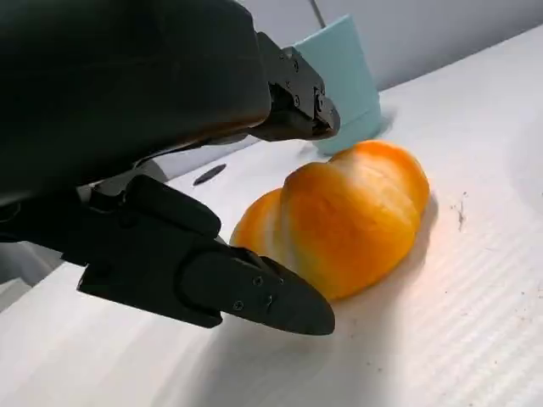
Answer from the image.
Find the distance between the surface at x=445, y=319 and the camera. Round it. Approximately 4 inches
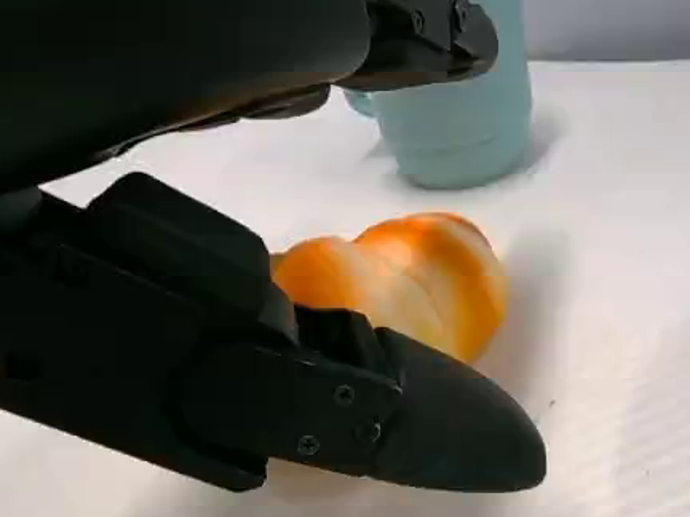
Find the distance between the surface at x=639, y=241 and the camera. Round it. Approximately 9 inches
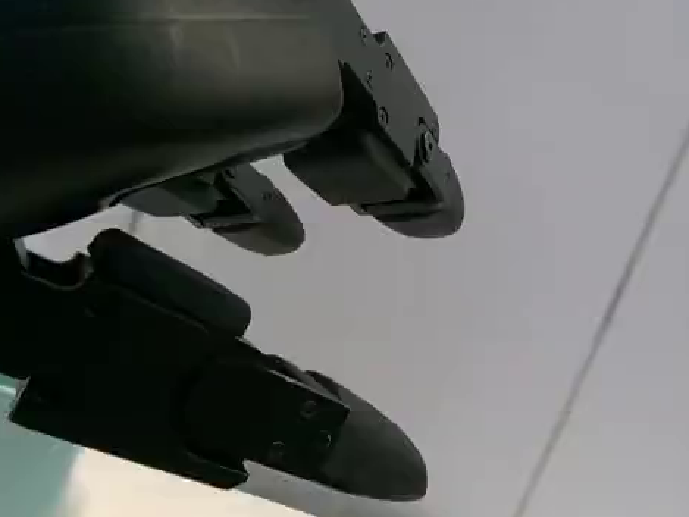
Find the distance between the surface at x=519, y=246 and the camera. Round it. Approximately 19 inches
